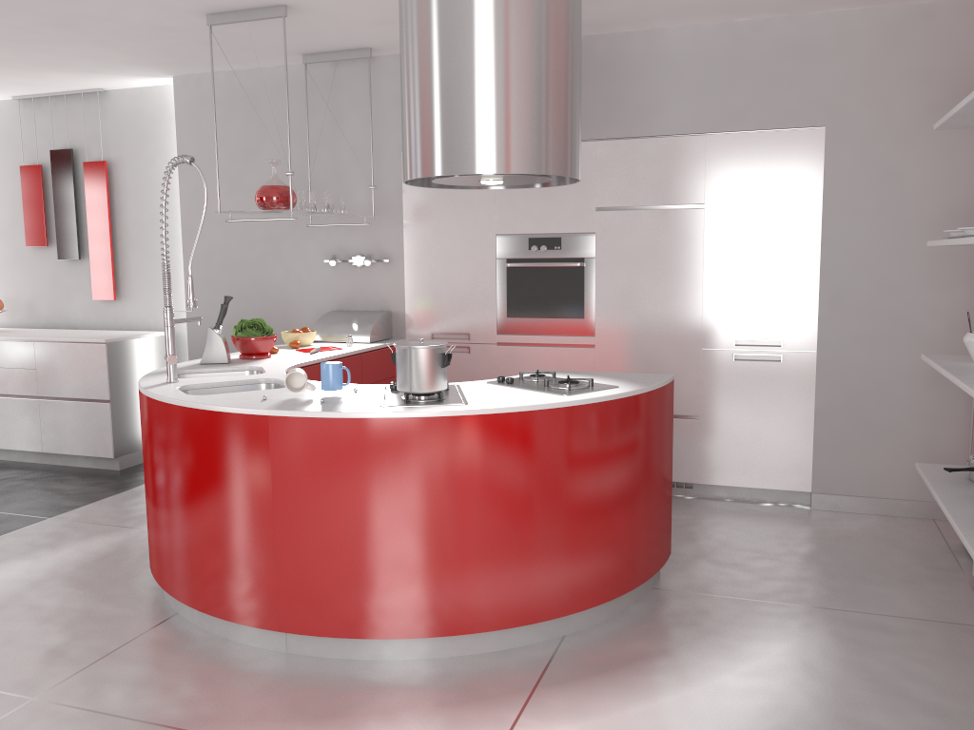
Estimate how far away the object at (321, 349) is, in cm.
469.6
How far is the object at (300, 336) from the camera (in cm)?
493.1
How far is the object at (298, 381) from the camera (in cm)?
309.3
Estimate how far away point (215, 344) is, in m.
4.09
